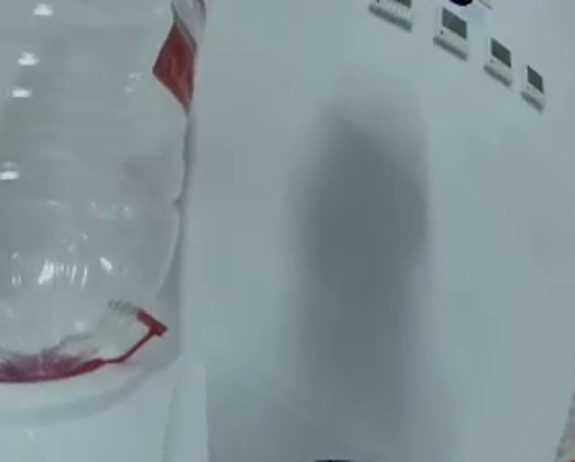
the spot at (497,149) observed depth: 54.3 centimetres
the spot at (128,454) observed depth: 14.0 centimetres
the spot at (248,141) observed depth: 43.3 centimetres
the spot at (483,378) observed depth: 47.6 centimetres
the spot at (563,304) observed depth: 55.8 centimetres
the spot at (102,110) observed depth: 19.7 centimetres
